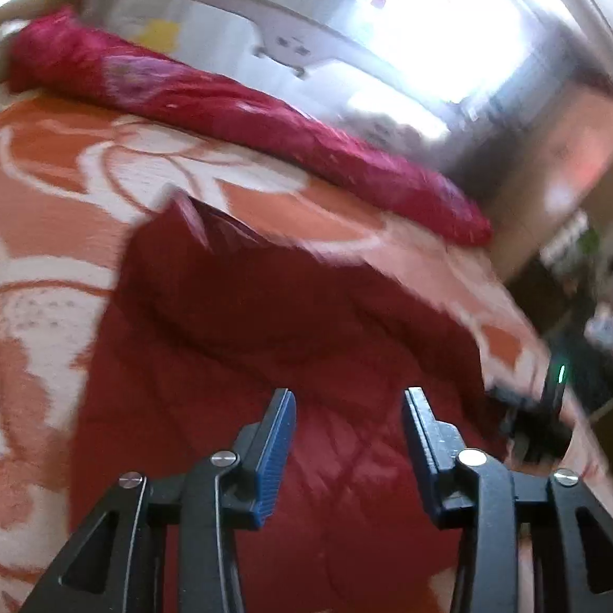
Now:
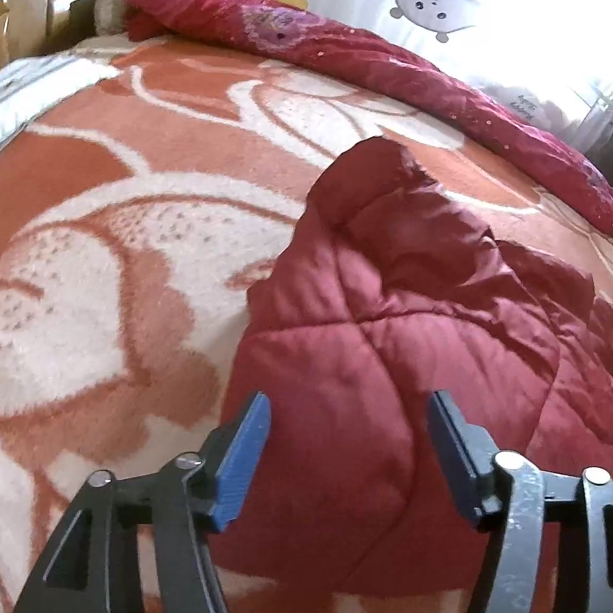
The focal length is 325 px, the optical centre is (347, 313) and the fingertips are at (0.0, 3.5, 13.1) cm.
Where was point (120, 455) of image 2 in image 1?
[17, 520]
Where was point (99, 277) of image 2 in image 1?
out of view
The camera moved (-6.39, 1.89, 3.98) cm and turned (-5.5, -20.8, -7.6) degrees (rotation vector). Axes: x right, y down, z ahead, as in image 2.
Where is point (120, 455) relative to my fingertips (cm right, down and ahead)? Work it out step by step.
Match in image 1: (17, 520)
Lens distortion: too large to triangulate
Depth ≈ 15.0 cm
Right of the camera ≈ -14.1 cm
Down from the camera ≈ 8.8 cm
From the fingertips = (right, down, depth) - fingertips = (-14.1, 8.8, 15.0) - (0.0, 3.5, 13.1) = (-14.1, 5.3, 1.9) cm
Is that point where the fingertips would close? no
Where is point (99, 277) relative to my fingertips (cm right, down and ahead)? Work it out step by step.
Match in image 1: out of view, so can't triangulate
Depth ≈ 20.3 cm
Right of the camera ≈ -20.0 cm
Down from the camera ≈ -2.9 cm
From the fingertips = (right, down, depth) - fingertips = (-20.0, -2.9, 20.3) - (0.0, 3.5, 13.1) = (-20.0, -6.4, 7.2) cm
Is that point where the fingertips would close? no
